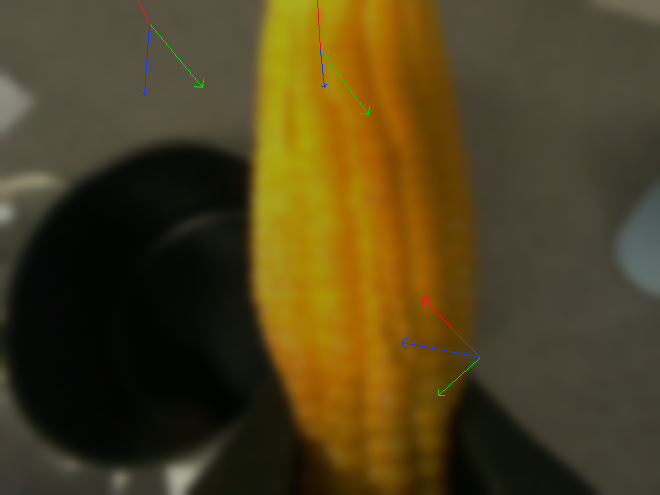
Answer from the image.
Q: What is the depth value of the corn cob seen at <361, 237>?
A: 70 millimeters.
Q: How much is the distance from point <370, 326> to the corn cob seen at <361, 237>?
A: 15 millimeters.
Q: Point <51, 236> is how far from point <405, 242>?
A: 228 millimeters.
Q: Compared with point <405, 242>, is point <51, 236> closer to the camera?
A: No.
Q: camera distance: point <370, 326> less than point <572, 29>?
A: Yes.
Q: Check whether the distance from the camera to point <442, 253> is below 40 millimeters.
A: No.
